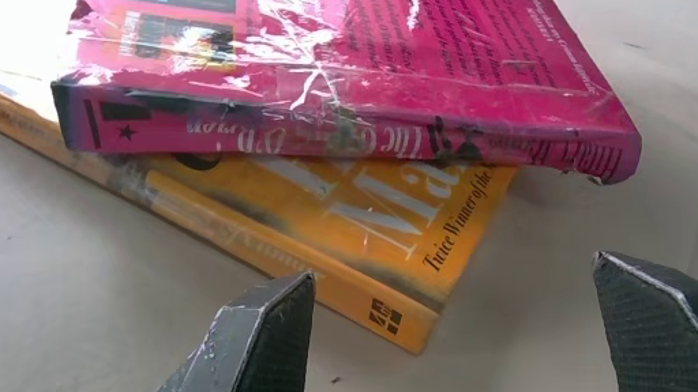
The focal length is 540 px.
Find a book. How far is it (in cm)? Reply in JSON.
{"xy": [221, 40], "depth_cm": 18.1}
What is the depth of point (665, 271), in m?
0.087
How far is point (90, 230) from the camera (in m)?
0.168
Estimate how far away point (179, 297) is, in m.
0.160
